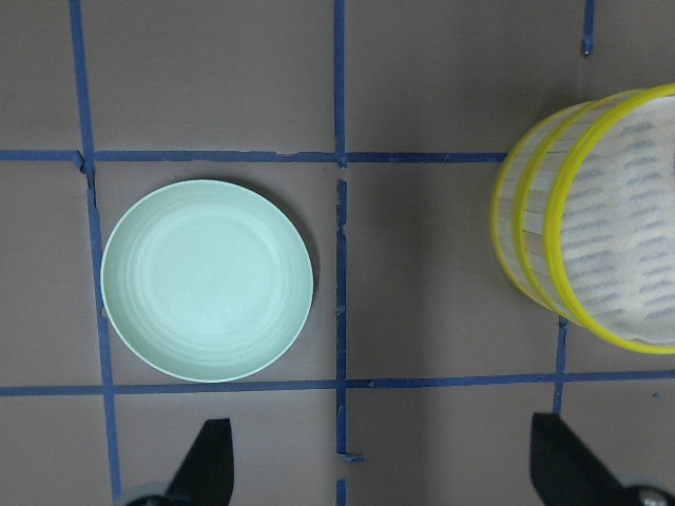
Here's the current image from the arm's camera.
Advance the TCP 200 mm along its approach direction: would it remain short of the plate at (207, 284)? Yes.
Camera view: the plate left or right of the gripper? left
